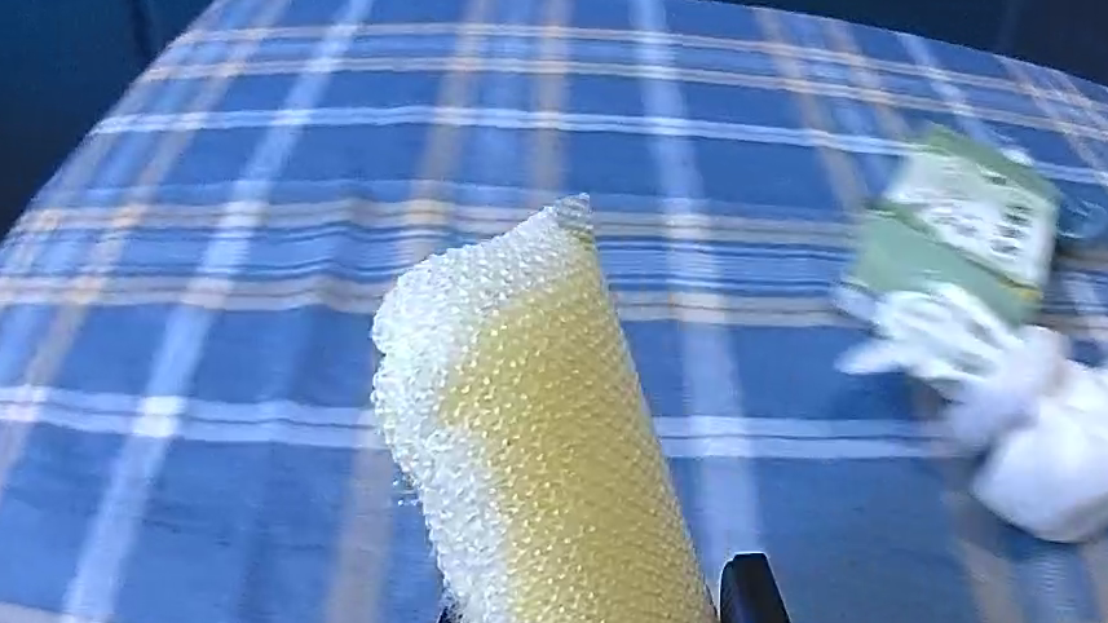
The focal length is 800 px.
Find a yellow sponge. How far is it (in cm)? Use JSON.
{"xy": [508, 389], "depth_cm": 9.8}
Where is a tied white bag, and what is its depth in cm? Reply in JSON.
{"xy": [1076, 437], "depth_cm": 16.6}
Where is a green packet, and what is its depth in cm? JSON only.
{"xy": [967, 215], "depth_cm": 24.1}
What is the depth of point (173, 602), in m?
0.153
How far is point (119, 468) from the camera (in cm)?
17.4
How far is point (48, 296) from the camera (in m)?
0.211
